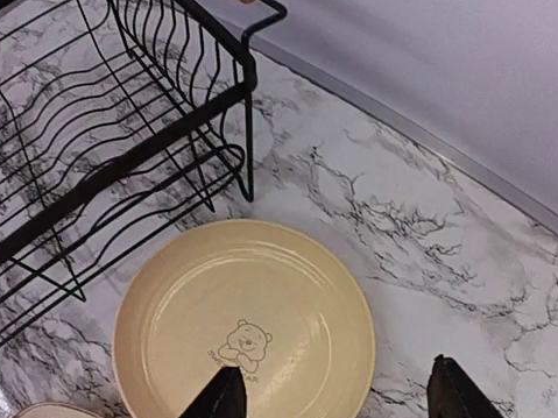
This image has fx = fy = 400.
is the pale yellow plate at x=242, y=293 on the gripper's right side
[a] No [b] Yes
[a] No

Tell me the distance from the viewpoint to the dish rack at x=98, y=143.
[a] 8.3 cm [b] 23.0 cm [c] 38.3 cm [d] 13.8 cm
[c] 38.3 cm

What's the sideways correction so the jaws line up with the dish rack at x=98, y=143?
[a] 25.0 cm right [b] 25.0 cm left
[b] 25.0 cm left

how much further forward from the jaw tips to the pale yellow plate at x=242, y=293
[a] 11.6 cm [b] 17.6 cm
[b] 17.6 cm

